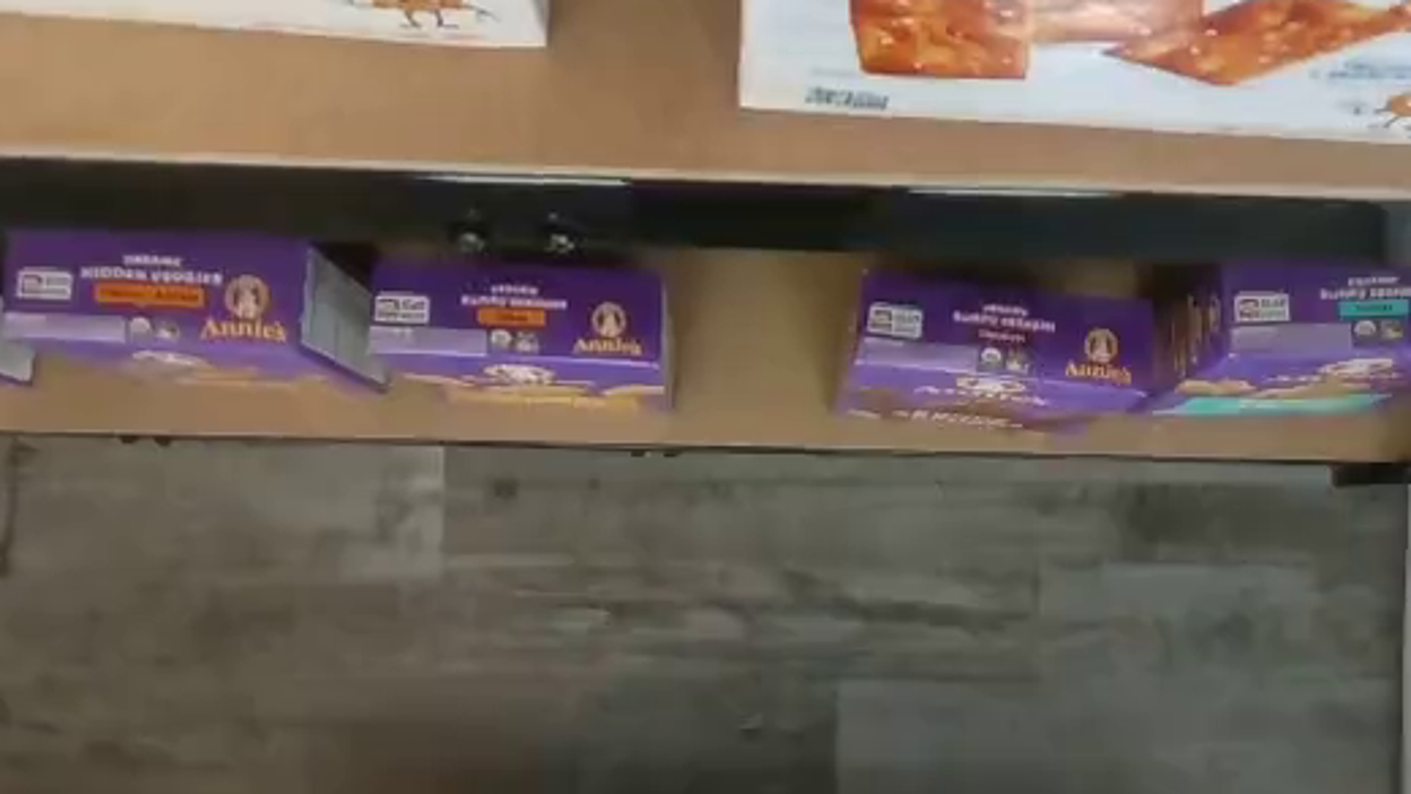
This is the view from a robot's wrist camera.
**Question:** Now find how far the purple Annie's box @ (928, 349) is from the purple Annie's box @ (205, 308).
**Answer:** 0.340 m

